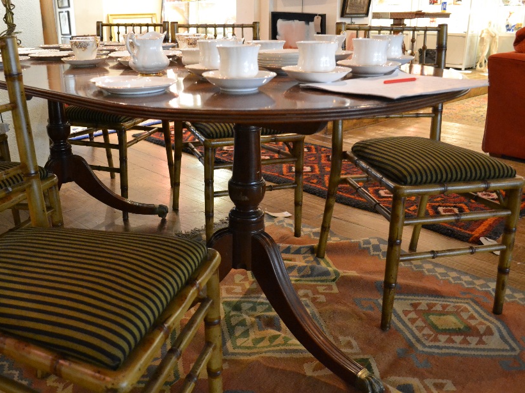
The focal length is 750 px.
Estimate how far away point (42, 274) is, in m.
1.230
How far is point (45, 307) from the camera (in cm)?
116.6
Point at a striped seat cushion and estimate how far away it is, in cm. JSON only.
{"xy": [71, 287], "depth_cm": 119.3}
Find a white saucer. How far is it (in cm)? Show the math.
Position in the image: (133, 84)
Endpoints: (90, 80), (175, 83)
Size in pixels = √((175 - 90)² + (83 - 80)²) = 85 px
Real size ≈ 16.9 cm
Distance = focal length · real size / size in pixels = 750 · 16.9 / 85 = 149.1 cm
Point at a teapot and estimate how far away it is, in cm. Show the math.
Position in the image: (146, 52)
Endpoints: (132, 32), (158, 72)
Size in pixels = √((158 - 132)² + (72 - 32)²) = 48 px
Real size ≈ 11.0 cm
Distance = focal length · real size / size in pixels = 750 · 11.0 / 48 = 171.9 cm
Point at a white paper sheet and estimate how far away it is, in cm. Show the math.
Position in the image: (397, 87)
Endpoints: (300, 85), (487, 83)
Size in pixels = √((487 - 300)² + (85 - 83)²) = 187 px
Real size ≈ 36.5 cm
Distance = focal length · real size / size in pixels = 750 · 36.5 / 187 = 146.4 cm
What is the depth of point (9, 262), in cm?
126.9
